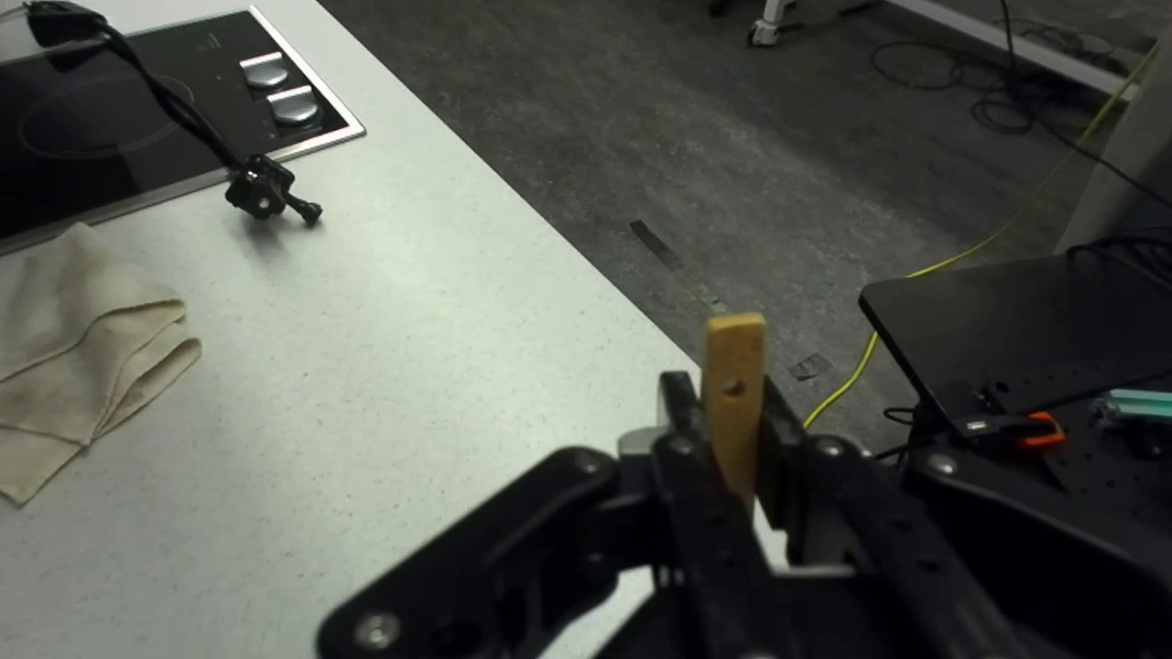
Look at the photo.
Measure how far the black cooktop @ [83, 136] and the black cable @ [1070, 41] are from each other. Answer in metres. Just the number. 3.055
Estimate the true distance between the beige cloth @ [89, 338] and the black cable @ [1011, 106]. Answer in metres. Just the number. 2.806
